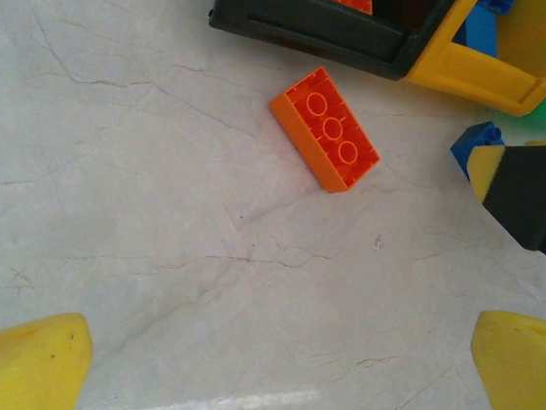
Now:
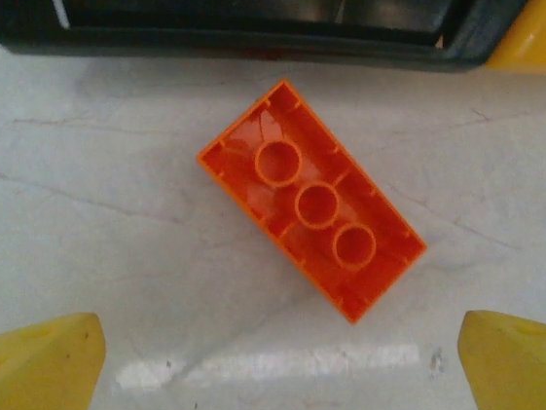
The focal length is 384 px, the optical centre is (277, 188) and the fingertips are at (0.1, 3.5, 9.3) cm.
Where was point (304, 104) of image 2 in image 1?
[330, 79]
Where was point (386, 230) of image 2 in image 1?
[362, 148]
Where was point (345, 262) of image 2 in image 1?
[344, 159]
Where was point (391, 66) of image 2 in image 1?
[365, 70]
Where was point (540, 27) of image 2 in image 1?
[428, 62]
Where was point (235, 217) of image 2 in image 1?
[281, 140]
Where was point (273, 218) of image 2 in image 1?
[314, 130]
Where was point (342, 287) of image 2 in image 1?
[343, 171]
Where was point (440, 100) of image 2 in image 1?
[379, 100]
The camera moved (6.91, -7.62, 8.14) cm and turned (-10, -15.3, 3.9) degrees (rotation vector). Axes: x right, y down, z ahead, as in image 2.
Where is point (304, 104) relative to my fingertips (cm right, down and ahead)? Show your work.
Same point in image 1: (330, 79)
Lens distortion: small
Corrected for the turn = (330, 79) rotated by (10, 15.3, -3.9) degrees = (438, -18)
Shift in x = 438 - 304 = 134 px
Pixels from centre = 438 - 277 = 161 px
Depth = (focal length × move right - pixels from centre × move ahead) / shift = (384 × 6.91 - 161 × 8.14) / 134 = (2653.44 - 1310.54) / 134 = 1342.9 / 134 = 10.0 cm
Right of the camera = (x - centre x) × depth / focal length = (304 - 277) × 10.0 / 384 = 0.7 cm
Down from the camera = (y - centre y) × depth / focal length = (104 - 188) × 10.0 / 384 = -2.2 cm
Offset = (right, down, depth) - fingertips = (0.7, -2.2, 10.0) - (0.1, 3.5, 9.3) = (0.6, -5.7, 0.7) cm
Would closing now pinch that exact spot? no
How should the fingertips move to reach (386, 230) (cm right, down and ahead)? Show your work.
Same point in image 1: (362, 148)
Lens distortion: small
Corrected for the turn = (362, 148) rotated by (10, 15.3, -3.9) degrees = (479, 59)
Shift in y = 59 - 230 = -171 px
Pixels from centre = 59 - 188 = -129 px
Depth = (focal length × move down - pixels from centre × move ahead) / shift = (384 × (-7.62) - (-129) × 8.14) / (-171) = (-2926.08 - (-1050.06)) / (-171) = -1876.02 / (-171) = 11.0 cm
Right of the camera = (x - centre x) × depth / focal length = (386 - 277) × 11.0 / 384 = 3.1 cm
Down from the camera = (y - centre y) × depth / focal length = (230 - 188) × 11.0 / 384 = 1.2 cm
Offset = (right, down, depth) - fingertips = (3.1, 1.2, 11.0) - (0.1, 3.5, 9.3) = (3.0, -2.3, 1.7) cm
Would closing now pinch that exact spot? no
